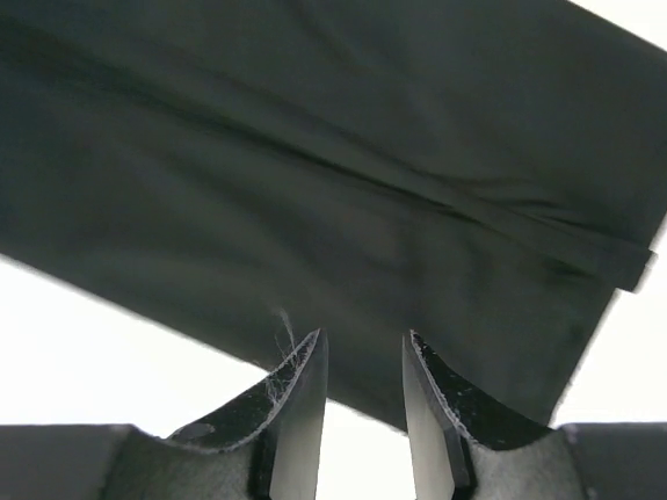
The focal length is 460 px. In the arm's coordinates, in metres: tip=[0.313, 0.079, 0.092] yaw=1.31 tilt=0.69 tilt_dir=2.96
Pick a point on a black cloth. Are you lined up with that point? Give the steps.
Black cloth: at (455, 171)
Going straight down, the gripper lands at: (374, 293)
Offset right in the image ≈ 0.038 m
Offset up in the image ≈ 0.060 m
Image right, in the arm's axes = (cos(yaw), sin(yaw)) = (cos(1.31), sin(1.31)) = (0.258, 0.966)
Image up, in the arm's axes = (-sin(yaw), cos(yaw)) = (-0.966, 0.258)
Move = offset right · image right + offset up · image up = 0.038 · (0.258, 0.966) + 0.060 · (-0.966, 0.258) = (-0.048, 0.052) m
New position = tip + move = (0.313, 0.079) + (-0.048, 0.052) = (0.265, 0.131) m
Length of the move = √((-0.048)² + 0.052²) = 0.071 m
Lined up (within 0.02 m)? 0.071 ≥ 0.02, so no
